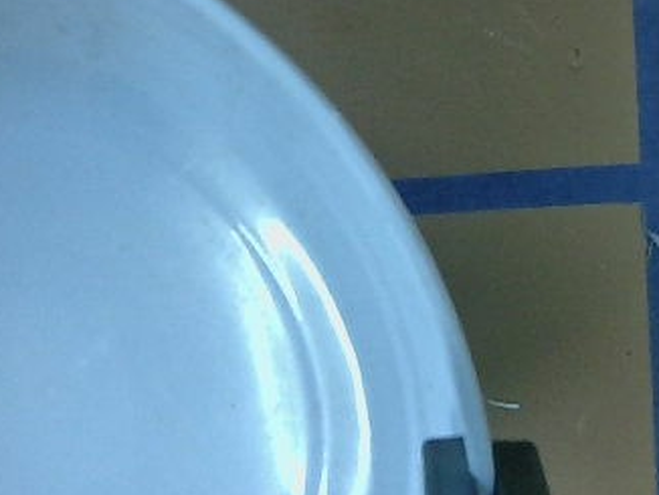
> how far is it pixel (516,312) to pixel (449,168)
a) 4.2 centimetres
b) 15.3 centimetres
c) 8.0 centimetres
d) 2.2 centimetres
a)
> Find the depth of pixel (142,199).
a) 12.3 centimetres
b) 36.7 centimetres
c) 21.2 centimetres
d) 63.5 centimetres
c)
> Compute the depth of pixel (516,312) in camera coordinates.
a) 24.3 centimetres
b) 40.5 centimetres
a)
